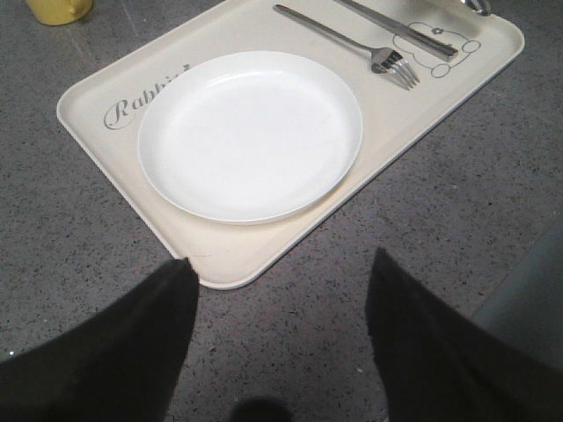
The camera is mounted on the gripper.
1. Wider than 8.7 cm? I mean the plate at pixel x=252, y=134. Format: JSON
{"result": true}
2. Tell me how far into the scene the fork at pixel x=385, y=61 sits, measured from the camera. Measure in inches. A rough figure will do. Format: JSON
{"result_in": 16}
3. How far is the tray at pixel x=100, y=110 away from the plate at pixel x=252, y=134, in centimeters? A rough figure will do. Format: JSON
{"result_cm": 15}
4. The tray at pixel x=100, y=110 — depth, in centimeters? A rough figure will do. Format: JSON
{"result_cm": 40}
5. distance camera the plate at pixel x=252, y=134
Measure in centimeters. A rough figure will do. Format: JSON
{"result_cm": 37}
